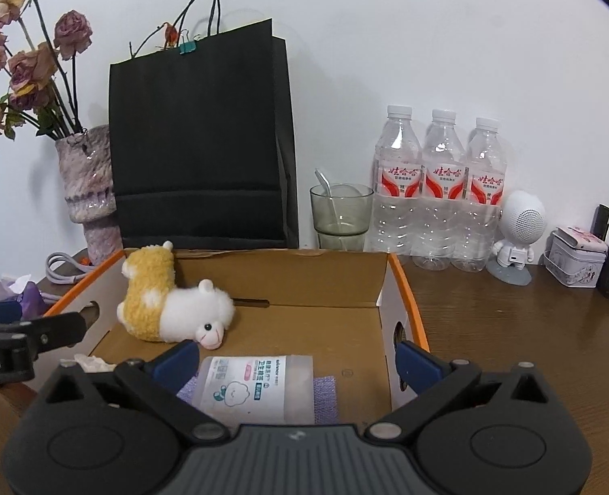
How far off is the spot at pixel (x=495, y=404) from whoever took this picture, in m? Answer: Looks like 0.056 metres.
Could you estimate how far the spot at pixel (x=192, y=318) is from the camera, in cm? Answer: Roughly 27.1 centimetres.
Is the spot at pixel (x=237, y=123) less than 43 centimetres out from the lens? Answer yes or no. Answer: Yes
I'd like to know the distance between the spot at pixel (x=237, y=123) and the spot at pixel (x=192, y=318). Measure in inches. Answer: Around 8.5 inches, point to point.
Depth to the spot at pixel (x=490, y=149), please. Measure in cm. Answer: Approximately 34.3 centimetres.
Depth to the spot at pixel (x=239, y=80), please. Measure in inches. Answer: 11.7 inches from the camera.
